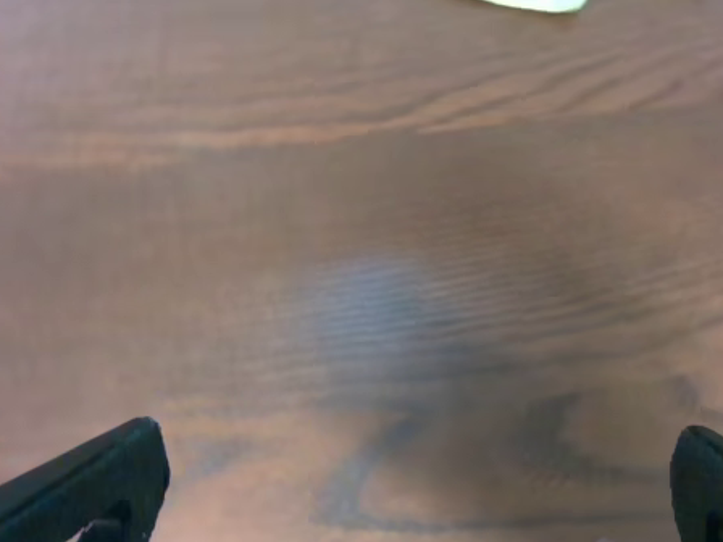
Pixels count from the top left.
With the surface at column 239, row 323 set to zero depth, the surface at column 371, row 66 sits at 9 centimetres.
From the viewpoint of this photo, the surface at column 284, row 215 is 31 centimetres away.
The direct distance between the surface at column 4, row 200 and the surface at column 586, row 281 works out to 34 centimetres.
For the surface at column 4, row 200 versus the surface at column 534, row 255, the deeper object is the surface at column 4, row 200.
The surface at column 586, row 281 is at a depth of 27 centimetres.
